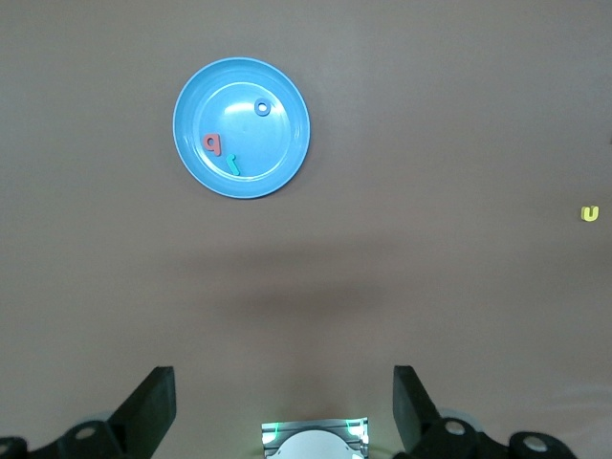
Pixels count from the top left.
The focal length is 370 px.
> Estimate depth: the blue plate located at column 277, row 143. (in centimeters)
56 centimeters from the camera.
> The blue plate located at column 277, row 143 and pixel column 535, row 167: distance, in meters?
Roughly 0.41 meters in a straight line.
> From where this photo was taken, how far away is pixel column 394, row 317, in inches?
25 inches, roughly.
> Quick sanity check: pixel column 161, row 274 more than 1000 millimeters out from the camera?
No.
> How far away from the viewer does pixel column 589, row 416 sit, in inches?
That's 27 inches.
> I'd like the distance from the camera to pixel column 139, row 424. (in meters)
Looks like 0.12 meters.
